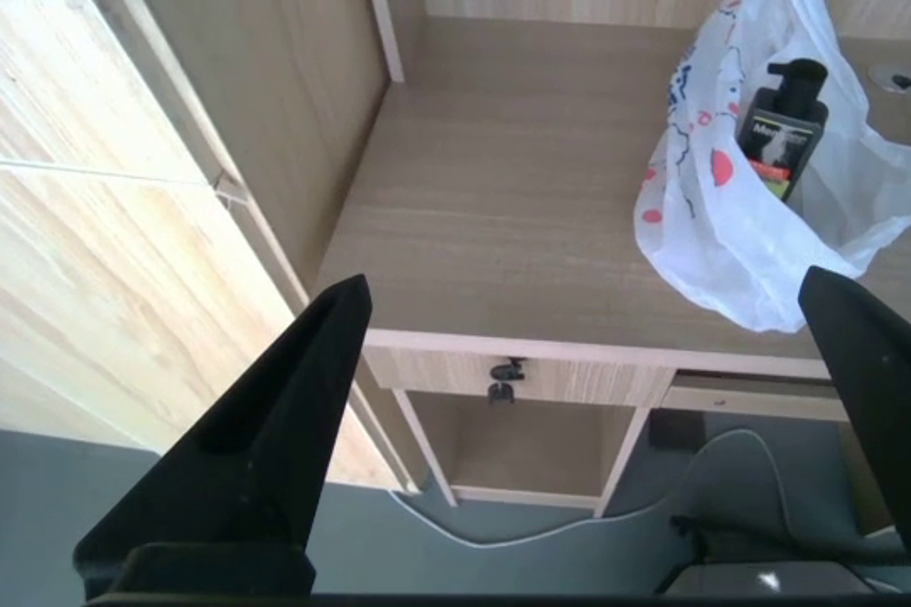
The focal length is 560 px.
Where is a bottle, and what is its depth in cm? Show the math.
Location: (788, 115)
Opposite edges: (749, 108), (819, 139)
Apparent span = √((819 − 749)² + (139 − 108)²) = 77 px
Real span ≈ 6.2 cm
Distance from the camera = focal length × real span / apparent span = 560 × 6.2 / 77 = 45.1 cm
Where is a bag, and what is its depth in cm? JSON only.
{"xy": [731, 247], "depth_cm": 42.3}
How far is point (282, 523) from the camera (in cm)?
8.8
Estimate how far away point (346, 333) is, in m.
0.114
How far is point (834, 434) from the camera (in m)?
1.140
